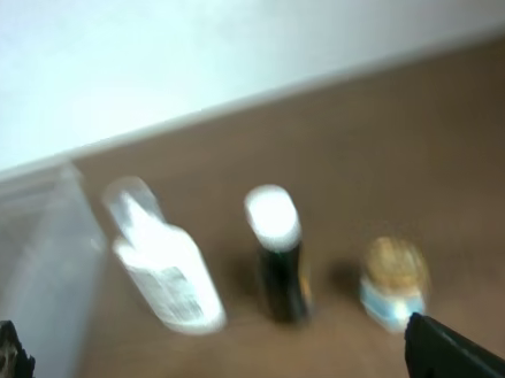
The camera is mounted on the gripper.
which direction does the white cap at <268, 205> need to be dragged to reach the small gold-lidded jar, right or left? Right
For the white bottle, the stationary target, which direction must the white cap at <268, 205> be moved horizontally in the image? Left
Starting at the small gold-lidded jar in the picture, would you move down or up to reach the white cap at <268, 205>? Up
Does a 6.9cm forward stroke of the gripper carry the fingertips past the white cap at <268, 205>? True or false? False
